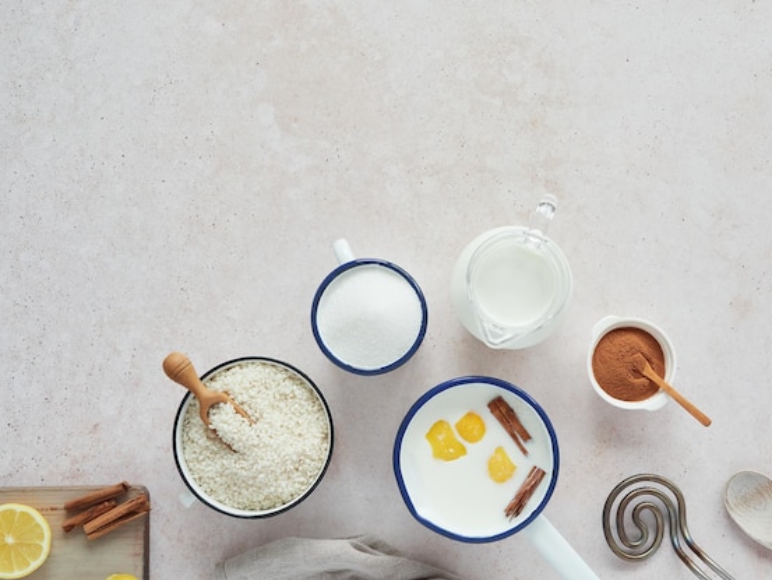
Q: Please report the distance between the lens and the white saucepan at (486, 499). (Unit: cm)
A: 112.1
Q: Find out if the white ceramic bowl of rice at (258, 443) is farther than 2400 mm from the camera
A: No.
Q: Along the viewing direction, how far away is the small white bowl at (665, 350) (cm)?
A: 113.9
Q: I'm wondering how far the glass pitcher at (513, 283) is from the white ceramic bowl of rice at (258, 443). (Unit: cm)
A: 26.5
